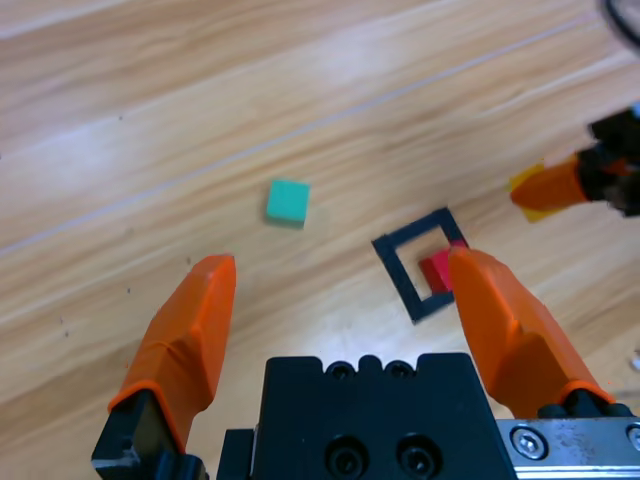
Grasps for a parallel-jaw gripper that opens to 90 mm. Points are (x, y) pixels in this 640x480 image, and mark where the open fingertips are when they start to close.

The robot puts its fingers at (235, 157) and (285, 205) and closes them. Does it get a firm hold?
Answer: No

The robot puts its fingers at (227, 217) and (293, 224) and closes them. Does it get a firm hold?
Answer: No

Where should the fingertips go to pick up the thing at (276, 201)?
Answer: [[260, 204], [315, 213]]

